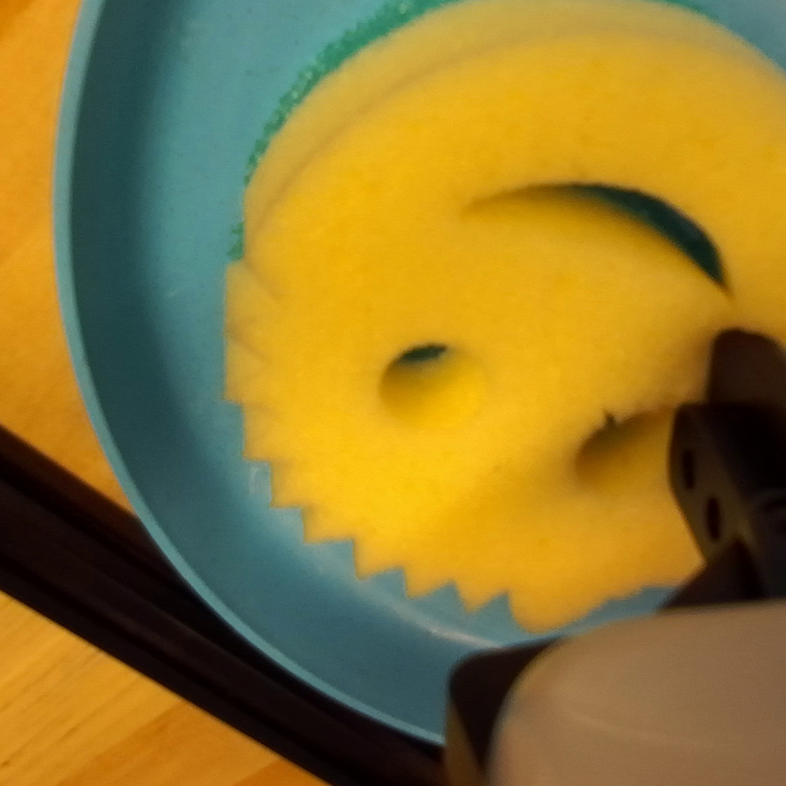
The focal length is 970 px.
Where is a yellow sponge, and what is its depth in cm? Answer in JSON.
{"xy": [476, 319], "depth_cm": 14.6}
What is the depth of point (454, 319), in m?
0.146
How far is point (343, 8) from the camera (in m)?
0.146
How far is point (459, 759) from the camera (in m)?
0.095
